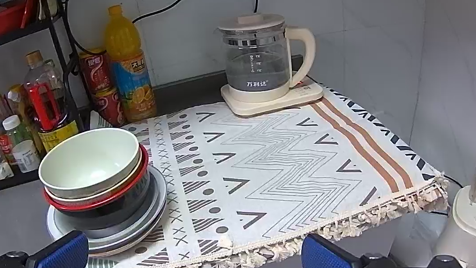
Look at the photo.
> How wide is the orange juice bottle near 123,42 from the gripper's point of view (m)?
0.078 metres
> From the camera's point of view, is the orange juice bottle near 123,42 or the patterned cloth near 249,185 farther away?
The orange juice bottle
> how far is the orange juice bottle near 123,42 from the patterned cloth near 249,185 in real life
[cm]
39.9 centimetres
